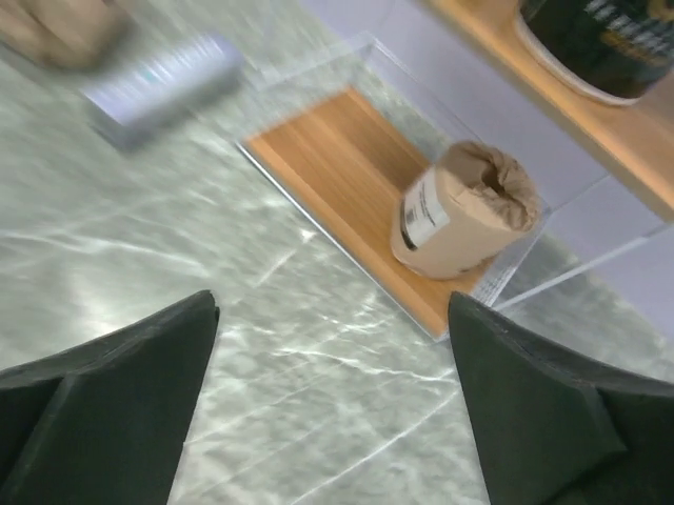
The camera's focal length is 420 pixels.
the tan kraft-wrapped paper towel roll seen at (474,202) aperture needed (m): 0.10
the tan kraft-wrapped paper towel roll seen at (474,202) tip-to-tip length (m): 0.15
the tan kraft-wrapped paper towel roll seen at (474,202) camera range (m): 0.35
